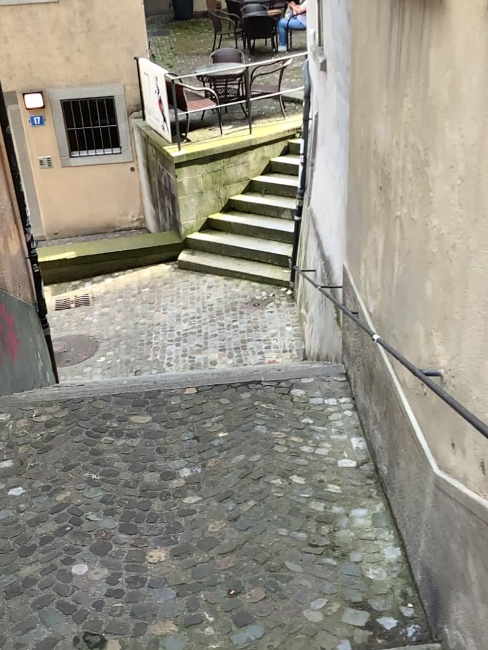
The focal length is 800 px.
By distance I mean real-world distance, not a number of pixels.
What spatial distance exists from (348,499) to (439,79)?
233 cm

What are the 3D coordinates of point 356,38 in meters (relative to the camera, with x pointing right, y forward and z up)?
(0.57, 4.09, 1.46)

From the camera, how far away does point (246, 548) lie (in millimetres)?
3997

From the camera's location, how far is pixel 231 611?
142 inches

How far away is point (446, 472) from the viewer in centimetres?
303

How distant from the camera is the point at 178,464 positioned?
4631 mm

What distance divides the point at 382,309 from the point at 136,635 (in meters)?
1.92

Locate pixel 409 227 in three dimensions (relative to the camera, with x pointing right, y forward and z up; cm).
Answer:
(70, 340, 42)

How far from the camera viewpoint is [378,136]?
3820 millimetres

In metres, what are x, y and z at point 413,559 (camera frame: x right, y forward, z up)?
(0.78, 3.67, -1.08)

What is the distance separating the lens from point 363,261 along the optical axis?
4354 mm

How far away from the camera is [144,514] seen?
14.0 feet

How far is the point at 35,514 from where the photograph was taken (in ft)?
14.1

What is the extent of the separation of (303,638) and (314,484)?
1.13 meters

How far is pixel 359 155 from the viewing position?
13.9 ft
